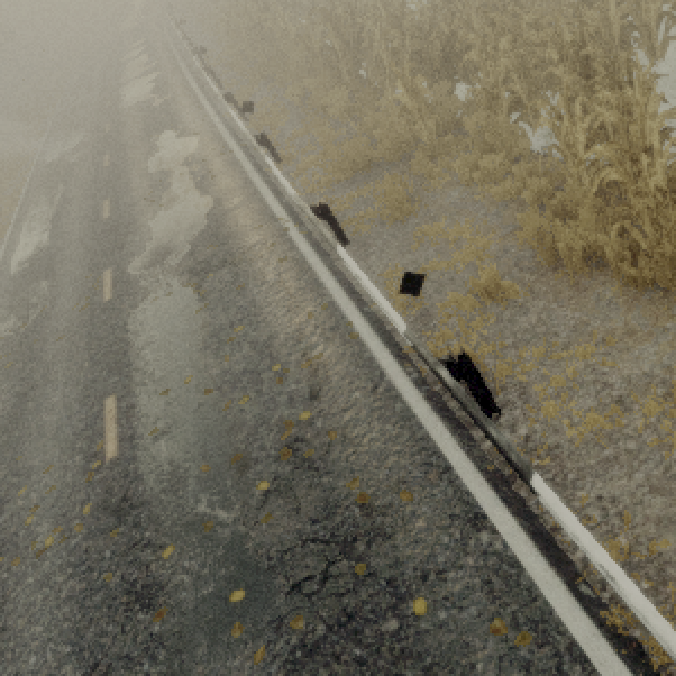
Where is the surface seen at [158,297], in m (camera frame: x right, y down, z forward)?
(-3.11, -0.76, 12.84)

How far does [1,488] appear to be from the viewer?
10.6 metres

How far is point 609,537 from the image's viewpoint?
5586mm

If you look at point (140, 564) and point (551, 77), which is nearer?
point (140, 564)

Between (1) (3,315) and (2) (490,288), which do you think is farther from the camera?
(1) (3,315)

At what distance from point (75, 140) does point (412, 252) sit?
22.8 m

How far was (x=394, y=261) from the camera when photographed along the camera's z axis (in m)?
10.3

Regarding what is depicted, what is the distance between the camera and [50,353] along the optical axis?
13.4 meters

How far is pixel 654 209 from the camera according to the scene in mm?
6835

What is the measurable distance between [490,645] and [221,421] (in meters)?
4.71

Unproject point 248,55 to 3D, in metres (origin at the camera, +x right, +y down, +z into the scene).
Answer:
(-3.08, -9.96, 24.88)

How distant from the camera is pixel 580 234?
8.16 meters

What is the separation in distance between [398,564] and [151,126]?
21.0 metres

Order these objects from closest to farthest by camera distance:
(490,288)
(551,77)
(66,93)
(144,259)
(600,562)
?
(600,562), (490,288), (551,77), (144,259), (66,93)

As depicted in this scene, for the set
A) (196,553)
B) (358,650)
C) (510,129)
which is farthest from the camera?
(510,129)

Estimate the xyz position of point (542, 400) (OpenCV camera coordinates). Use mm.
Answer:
(2027, 598, 6985)

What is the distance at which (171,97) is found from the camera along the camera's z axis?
2632 cm

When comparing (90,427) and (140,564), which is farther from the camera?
(90,427)

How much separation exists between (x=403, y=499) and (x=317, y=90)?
1269cm

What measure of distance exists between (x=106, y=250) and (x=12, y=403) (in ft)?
15.6

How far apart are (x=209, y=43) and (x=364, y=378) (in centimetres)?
2887

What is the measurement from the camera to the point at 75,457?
10.2m
